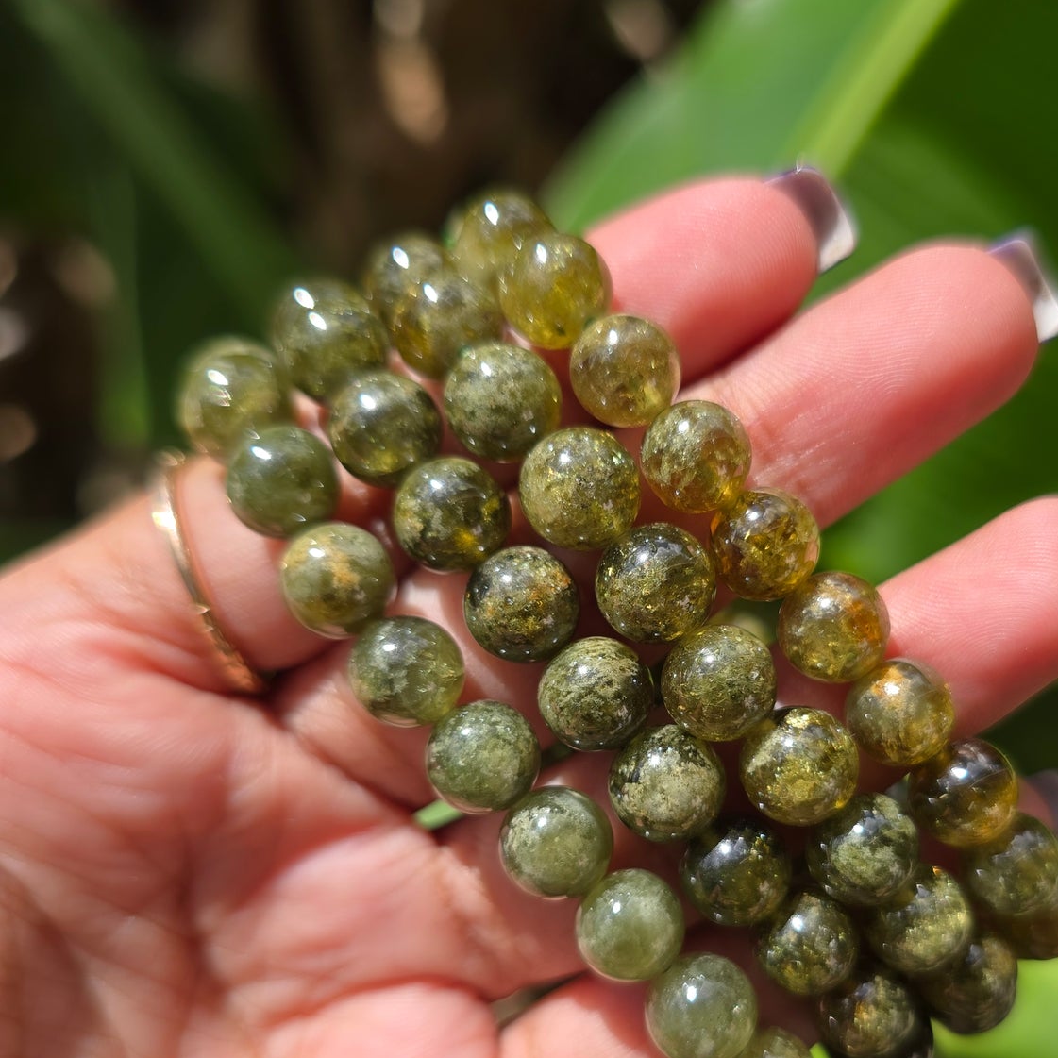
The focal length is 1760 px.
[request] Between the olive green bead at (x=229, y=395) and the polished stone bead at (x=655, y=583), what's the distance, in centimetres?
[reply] 4.2 centimetres
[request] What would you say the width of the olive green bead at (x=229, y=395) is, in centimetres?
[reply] 1.0 centimetres
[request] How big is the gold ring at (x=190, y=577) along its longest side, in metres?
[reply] 0.021 metres
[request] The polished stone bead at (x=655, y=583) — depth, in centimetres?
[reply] 13.8 centimetres
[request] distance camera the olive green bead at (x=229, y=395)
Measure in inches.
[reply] 5.9 inches
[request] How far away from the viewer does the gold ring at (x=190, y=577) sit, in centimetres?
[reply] 14.5 centimetres
